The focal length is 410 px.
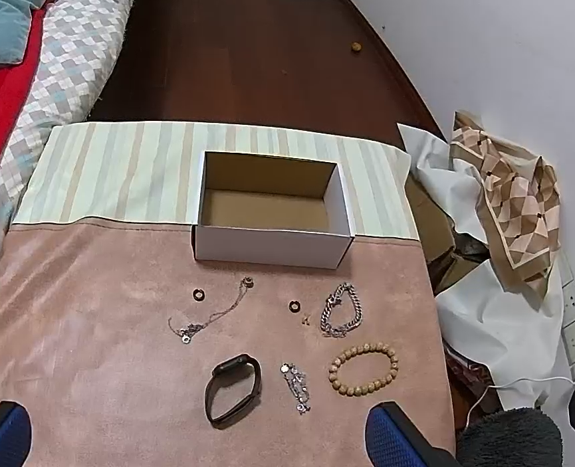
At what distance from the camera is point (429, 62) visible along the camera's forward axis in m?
1.42

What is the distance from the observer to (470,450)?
1.292ft

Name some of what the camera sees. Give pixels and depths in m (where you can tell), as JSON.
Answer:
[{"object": "chunky silver chain", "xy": [341, 308]}, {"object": "wooden bead bracelet", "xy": [363, 368]}, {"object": "thin necklace", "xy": [189, 333]}, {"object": "open white cardboard box", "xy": [273, 207], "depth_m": 0.549}, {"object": "pink-covered table", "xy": [74, 367], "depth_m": 0.371}, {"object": "black band", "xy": [233, 390]}]

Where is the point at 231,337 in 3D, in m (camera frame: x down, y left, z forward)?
(0.114, 0.059, 0.432)

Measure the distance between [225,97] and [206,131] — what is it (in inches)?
33.72

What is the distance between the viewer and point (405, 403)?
0.43m

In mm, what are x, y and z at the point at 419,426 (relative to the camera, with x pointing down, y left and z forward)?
(209, -160, 412)

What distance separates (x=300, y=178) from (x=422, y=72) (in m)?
1.24

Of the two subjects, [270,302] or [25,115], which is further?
[25,115]

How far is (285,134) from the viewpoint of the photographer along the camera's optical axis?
2.128ft

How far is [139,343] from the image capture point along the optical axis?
40.5 cm

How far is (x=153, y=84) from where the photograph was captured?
55.05 inches

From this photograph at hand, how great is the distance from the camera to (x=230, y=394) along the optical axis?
0.39 meters

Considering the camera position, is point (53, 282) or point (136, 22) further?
point (136, 22)

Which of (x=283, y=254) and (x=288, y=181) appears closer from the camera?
(x=283, y=254)

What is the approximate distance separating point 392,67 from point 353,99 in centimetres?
36.4

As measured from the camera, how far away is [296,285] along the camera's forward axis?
19.17 inches

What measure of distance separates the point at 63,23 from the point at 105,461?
88.5 centimetres
